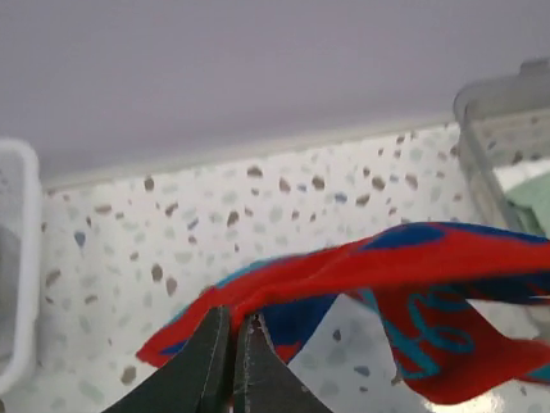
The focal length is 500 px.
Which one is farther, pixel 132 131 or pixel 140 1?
pixel 132 131

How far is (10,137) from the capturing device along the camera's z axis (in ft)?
1.828

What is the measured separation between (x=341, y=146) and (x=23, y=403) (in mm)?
451

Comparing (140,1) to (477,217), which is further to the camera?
(477,217)

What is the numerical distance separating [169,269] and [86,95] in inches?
8.09

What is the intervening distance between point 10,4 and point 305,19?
0.270 m

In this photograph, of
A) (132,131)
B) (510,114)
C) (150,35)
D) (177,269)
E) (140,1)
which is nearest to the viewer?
(140,1)

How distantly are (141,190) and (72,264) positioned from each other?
118 mm

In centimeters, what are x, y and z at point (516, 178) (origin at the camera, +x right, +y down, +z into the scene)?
(27.0, -3.0, 56.7)

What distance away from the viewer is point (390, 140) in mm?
633

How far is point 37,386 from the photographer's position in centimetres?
47.6

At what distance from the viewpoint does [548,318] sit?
50.4 centimetres

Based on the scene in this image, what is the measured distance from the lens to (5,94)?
50.9 centimetres

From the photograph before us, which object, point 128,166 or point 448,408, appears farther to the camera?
point 128,166

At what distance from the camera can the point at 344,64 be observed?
0.569 m

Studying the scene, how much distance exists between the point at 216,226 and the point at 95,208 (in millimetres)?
147

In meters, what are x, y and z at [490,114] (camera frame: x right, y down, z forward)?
(0.267, -0.113, 0.632)

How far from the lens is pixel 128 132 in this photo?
588 millimetres

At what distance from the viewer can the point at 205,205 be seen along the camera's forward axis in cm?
58.5

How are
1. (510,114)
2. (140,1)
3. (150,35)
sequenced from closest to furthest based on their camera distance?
1. (140,1)
2. (150,35)
3. (510,114)

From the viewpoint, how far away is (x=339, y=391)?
1.550 feet

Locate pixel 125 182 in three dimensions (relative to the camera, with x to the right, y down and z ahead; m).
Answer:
(-0.182, -0.028, 0.603)

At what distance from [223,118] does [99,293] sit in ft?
0.806
